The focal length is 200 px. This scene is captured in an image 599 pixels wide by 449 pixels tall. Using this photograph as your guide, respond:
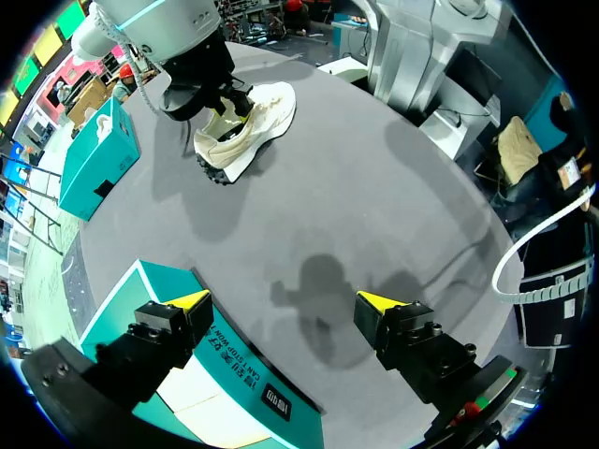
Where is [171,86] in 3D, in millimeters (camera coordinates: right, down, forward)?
(-165, -188, 183)

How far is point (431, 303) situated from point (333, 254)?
0.219 m

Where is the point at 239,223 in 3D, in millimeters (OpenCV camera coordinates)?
(-98, -2, 350)

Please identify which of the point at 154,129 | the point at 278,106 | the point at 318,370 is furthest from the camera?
the point at 154,129

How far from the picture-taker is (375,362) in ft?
0.852

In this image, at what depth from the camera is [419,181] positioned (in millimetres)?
354

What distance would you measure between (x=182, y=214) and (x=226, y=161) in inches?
5.66

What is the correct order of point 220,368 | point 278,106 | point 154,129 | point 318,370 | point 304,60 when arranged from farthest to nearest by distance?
point 304,60, point 154,129, point 278,106, point 318,370, point 220,368

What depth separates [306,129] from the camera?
40.7cm

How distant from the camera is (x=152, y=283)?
0.189m

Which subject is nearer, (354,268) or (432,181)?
(354,268)

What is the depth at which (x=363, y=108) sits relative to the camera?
42.3 centimetres

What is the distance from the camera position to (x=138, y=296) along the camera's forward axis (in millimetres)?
180

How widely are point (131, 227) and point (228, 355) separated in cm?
38.0

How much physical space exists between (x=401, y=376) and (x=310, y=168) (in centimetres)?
44.4

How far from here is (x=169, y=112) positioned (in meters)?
0.183

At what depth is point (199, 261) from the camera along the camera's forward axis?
0.332m

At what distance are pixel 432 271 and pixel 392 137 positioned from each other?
307 millimetres

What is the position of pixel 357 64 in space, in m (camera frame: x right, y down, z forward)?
(0.379, -0.935, 0.829)

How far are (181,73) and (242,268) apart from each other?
31.5 centimetres

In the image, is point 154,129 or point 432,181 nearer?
point 432,181

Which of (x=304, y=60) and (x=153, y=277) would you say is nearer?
(x=153, y=277)

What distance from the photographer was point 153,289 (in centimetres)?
18.5
